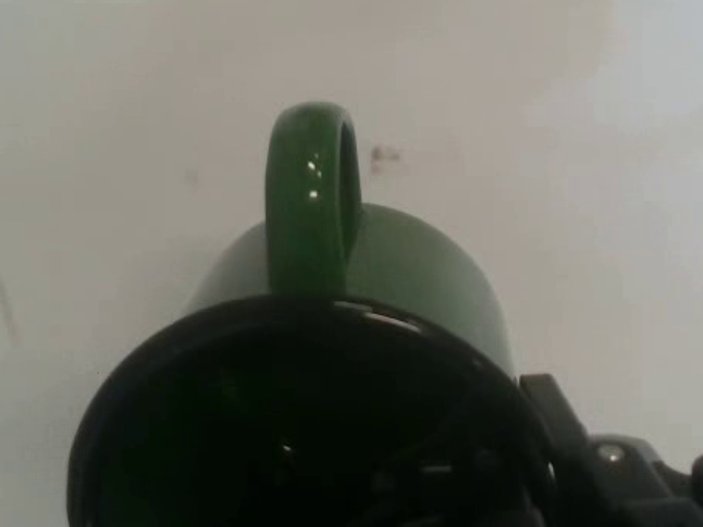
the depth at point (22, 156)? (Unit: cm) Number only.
35.2
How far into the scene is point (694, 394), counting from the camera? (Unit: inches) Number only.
12.2
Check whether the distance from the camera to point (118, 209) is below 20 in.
yes
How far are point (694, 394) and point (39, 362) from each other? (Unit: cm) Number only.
23.5
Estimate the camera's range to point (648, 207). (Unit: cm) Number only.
31.2
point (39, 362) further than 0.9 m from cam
no
